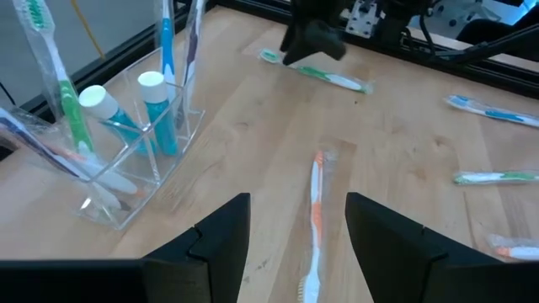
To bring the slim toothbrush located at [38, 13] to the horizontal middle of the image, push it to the right.
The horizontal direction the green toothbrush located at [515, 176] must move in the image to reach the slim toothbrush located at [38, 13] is left.
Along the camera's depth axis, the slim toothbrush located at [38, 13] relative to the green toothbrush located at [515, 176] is closer.
